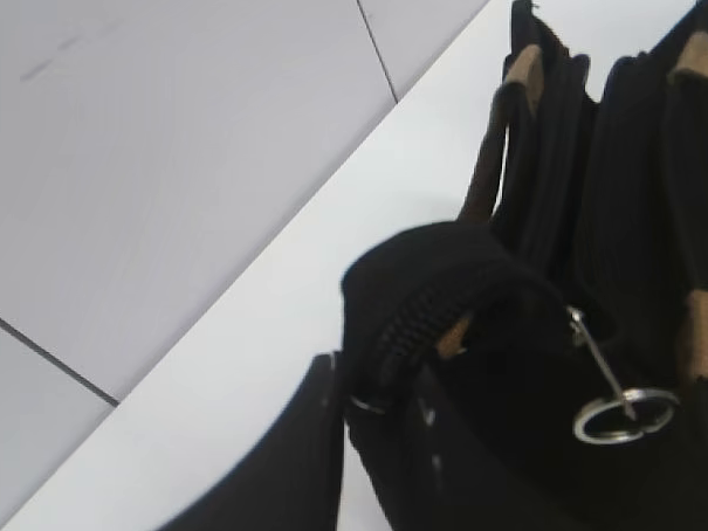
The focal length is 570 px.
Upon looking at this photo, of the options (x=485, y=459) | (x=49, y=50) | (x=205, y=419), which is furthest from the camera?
(x=205, y=419)

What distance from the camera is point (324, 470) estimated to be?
0.08 m

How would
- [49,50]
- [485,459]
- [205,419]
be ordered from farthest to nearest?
[205,419], [49,50], [485,459]

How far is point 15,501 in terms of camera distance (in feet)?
1.49

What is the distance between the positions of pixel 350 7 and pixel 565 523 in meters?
0.52

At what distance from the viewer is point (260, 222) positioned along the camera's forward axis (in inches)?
20.01

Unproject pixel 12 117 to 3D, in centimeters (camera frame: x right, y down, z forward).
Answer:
(-20.7, -9.0, 35.0)

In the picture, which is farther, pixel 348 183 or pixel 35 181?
pixel 348 183

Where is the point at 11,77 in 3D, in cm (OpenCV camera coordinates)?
(-20.4, -11.2, 34.4)

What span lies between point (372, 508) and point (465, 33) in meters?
0.41

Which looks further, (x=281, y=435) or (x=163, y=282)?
(x=163, y=282)

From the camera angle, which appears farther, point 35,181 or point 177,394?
point 177,394

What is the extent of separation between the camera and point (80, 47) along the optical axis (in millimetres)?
366

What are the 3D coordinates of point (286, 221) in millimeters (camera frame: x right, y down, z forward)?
(-62, -40, 527)

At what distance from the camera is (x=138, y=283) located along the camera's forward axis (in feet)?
1.46

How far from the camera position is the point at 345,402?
0.11 metres

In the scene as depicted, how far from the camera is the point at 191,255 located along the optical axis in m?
0.47

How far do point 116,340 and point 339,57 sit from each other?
0.31m

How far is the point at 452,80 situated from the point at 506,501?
477 mm

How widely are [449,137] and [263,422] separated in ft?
0.87

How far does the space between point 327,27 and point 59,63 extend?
228 millimetres

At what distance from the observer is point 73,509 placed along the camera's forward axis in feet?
1.50

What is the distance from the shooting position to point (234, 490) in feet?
0.24
